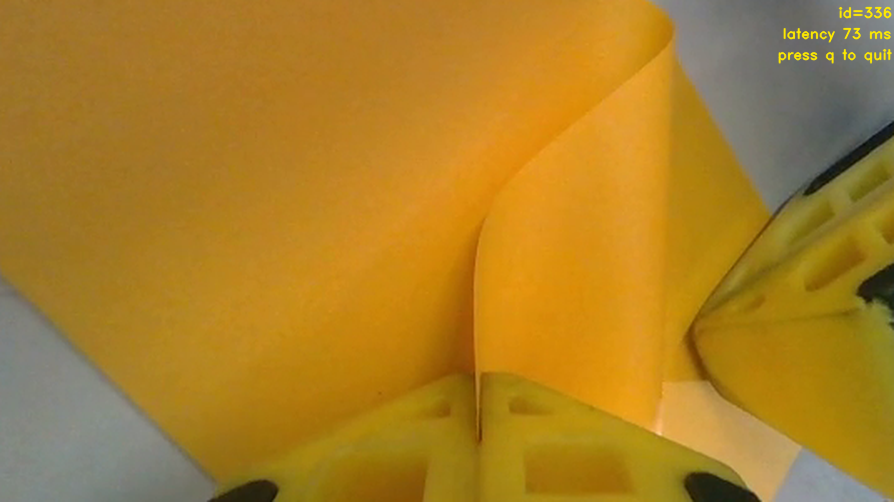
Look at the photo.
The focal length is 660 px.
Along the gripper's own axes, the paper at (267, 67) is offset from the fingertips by 28 millimeters left, 46 millimeters up and 14 millimeters forward.
